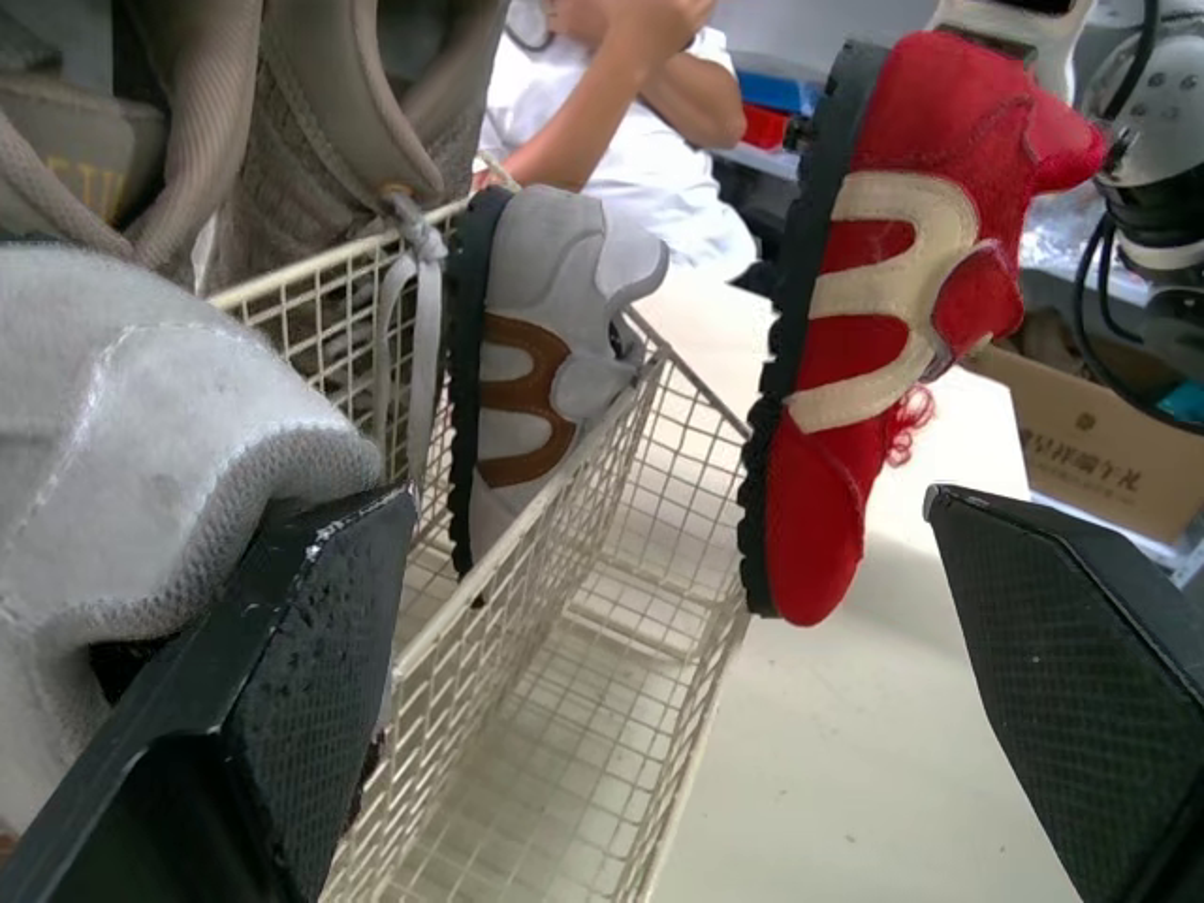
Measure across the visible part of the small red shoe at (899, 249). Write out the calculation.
Physical span ~ 13.8 cm
Edge pixels: (745, 554), (998, 54)
Span in pixels = sqrt((998 - 745)**2 + (554 - 54)**2) = 560 px
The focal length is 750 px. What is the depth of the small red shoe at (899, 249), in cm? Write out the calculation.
Depth = focal length * physical span / span in pixels = 750 * 13.8 / 560 = 18.5 cm
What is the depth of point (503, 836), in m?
0.24
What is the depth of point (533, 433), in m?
0.23
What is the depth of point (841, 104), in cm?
17.5
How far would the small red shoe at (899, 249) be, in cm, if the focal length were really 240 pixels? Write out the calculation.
Depth = focal length * physical span / span in pixels = 240 * 13.8 / 560 = 5.9 cm
